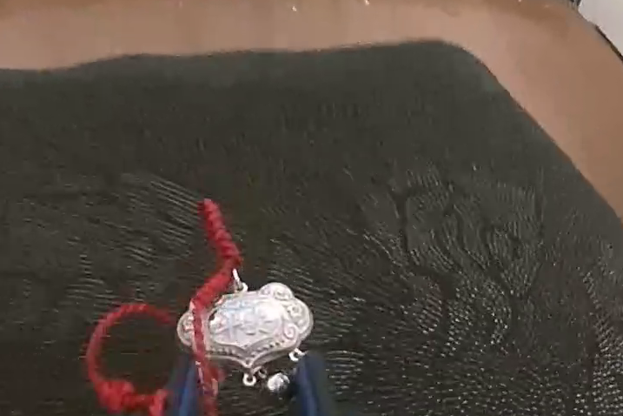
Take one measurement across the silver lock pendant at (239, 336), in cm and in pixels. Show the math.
Real span ≈ 2.5 cm
Edges: (221, 367), (274, 282)
Span in pixels = √((274 - 221)² + (367 - 282)²) = 100 px
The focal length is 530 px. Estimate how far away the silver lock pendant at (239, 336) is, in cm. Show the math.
Depth = focal length · real span / span in pixels = 530 · 2.5 / 100 = 13.2 cm
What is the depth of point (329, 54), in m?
0.314
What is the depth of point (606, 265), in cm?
22.0
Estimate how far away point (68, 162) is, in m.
0.255
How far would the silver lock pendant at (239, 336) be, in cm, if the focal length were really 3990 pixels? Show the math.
Depth = focal length · real span / span in pixels = 3990 · 2.5 / 100 = 99.8 cm
